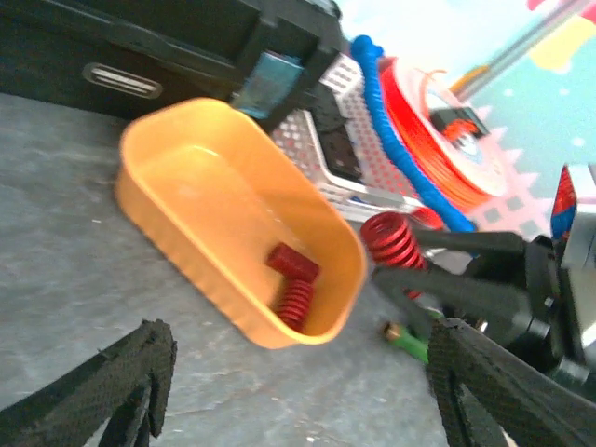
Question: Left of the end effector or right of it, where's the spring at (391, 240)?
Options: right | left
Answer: right

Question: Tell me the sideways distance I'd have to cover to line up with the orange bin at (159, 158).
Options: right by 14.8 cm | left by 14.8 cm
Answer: left by 14.8 cm

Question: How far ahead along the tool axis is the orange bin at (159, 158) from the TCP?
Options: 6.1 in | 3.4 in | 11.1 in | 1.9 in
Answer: 11.1 in

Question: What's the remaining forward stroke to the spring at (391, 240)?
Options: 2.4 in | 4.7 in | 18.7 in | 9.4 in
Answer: 4.7 in

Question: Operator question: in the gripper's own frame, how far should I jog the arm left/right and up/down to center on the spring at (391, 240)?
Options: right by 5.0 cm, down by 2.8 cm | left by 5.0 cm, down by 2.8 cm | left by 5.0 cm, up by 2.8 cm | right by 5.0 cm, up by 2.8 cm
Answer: right by 5.0 cm, down by 2.8 cm

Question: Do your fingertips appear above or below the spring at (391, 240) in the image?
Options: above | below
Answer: below

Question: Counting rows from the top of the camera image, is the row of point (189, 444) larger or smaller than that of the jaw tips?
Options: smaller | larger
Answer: larger

